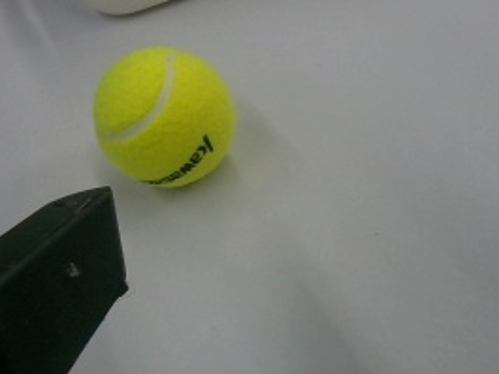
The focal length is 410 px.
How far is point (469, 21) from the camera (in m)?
0.31
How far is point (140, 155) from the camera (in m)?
0.18
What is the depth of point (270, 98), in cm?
26.2
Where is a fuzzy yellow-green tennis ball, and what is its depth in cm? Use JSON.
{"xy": [166, 115], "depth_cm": 17.2}
